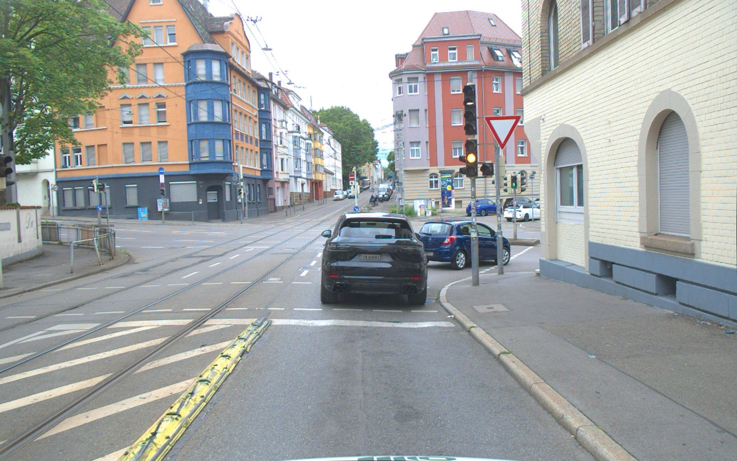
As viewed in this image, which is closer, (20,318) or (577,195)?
(20,318)

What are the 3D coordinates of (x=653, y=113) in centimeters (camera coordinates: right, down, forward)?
(421, -162, 935)

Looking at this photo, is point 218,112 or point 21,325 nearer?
point 21,325

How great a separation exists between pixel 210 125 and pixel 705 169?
50915mm

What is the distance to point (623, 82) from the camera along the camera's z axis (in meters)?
10.3

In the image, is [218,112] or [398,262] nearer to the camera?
[398,262]

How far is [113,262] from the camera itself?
21554mm

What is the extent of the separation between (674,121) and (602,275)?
10.9 ft

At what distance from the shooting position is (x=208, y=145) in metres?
54.9

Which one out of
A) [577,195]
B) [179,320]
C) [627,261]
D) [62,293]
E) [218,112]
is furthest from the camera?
[218,112]

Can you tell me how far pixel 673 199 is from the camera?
9242 mm

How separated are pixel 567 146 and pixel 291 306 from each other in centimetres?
703

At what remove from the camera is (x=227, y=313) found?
1041 cm

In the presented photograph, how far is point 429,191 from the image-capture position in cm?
6818

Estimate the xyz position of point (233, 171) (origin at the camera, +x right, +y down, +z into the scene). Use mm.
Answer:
(-12907, -4792, 56798)

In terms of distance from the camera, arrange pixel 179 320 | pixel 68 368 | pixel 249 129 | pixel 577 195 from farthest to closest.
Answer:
pixel 249 129 > pixel 577 195 > pixel 179 320 > pixel 68 368

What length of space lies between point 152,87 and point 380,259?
50770 mm

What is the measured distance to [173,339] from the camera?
8.28 metres

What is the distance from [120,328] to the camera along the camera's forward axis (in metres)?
9.01

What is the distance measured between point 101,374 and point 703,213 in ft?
24.6

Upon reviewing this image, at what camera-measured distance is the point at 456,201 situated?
68.6m

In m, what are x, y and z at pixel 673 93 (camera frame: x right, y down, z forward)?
(4.21, -1.78, 8.71)

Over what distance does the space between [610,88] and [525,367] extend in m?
6.42
